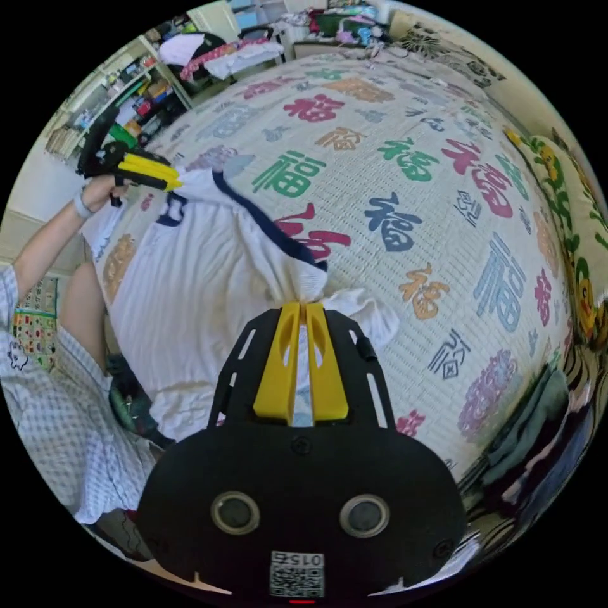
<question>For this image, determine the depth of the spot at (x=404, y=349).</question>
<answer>6.4 in</answer>
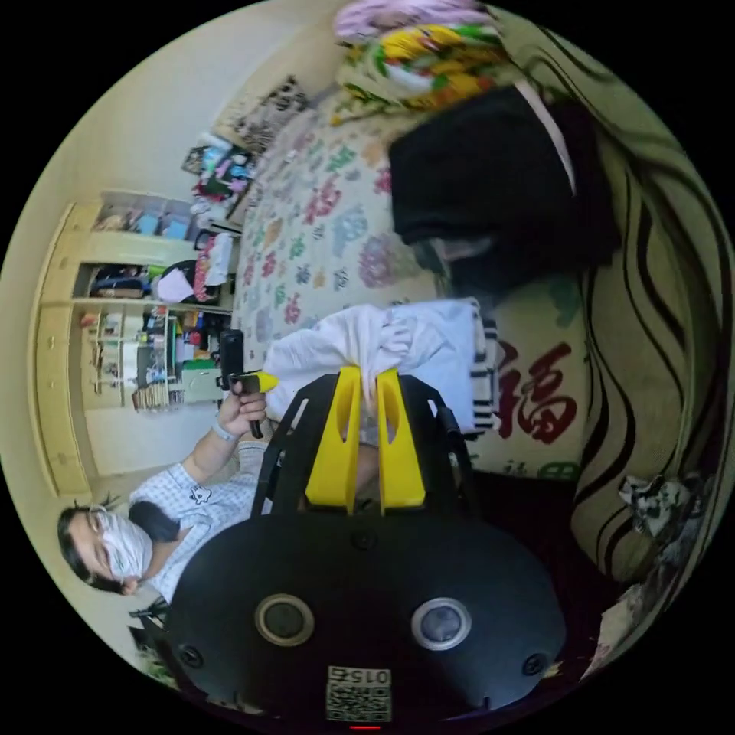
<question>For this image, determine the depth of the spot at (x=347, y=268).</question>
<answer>17.8 in</answer>
